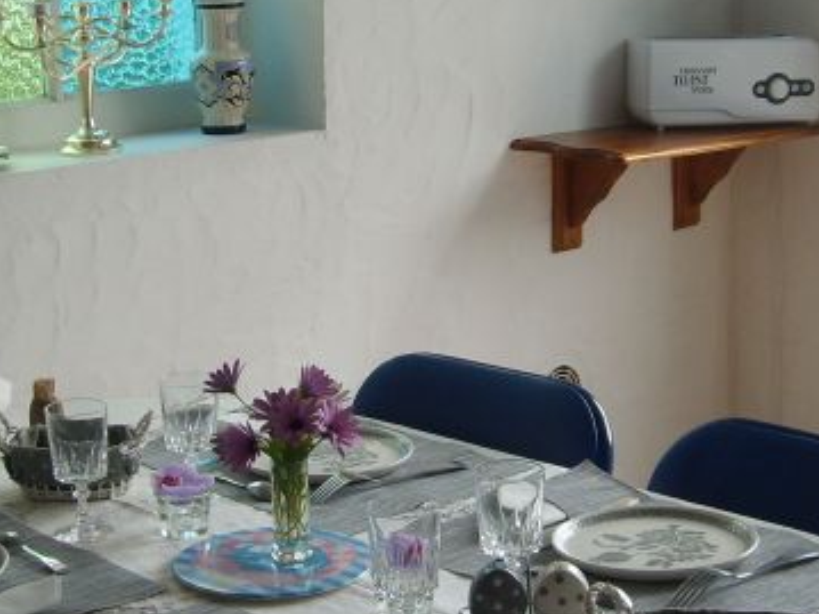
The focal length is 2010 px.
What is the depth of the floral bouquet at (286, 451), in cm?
213.3
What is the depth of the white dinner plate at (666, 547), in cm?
221.5
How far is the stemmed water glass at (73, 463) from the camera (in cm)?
224.4
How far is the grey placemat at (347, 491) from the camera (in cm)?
244.7
